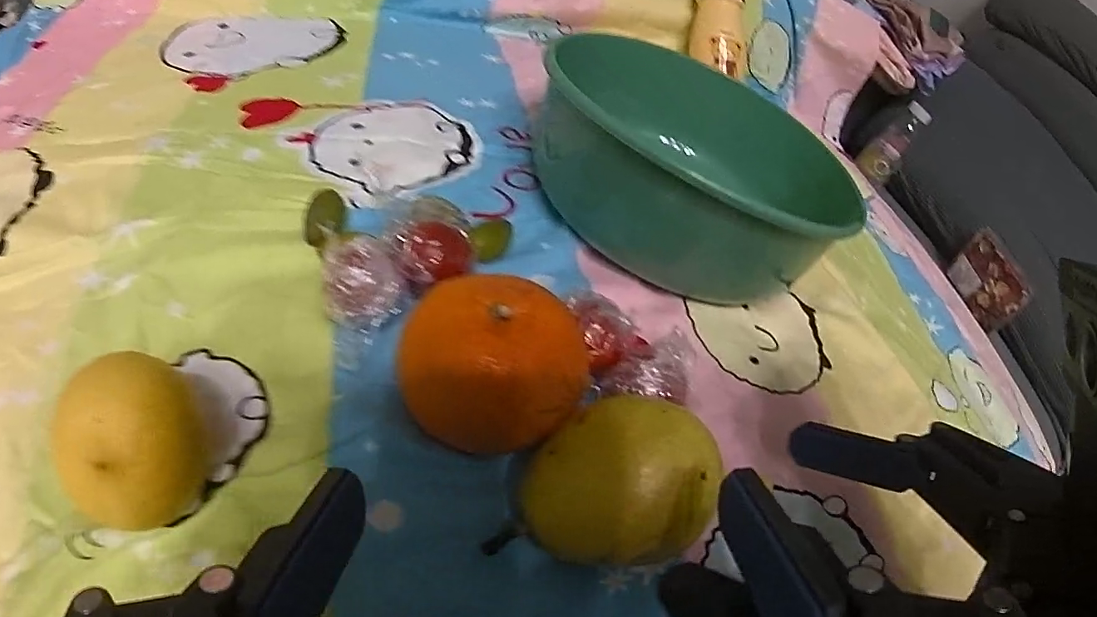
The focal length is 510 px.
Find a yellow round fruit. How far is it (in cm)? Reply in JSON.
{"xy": [622, 486], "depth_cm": 13.4}
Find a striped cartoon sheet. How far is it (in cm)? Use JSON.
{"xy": [257, 22], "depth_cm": 34.7}
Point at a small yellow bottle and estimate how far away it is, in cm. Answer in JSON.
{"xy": [719, 2], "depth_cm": 48.4}
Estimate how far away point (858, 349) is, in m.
0.293
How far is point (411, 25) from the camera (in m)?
0.418
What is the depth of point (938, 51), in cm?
57.3
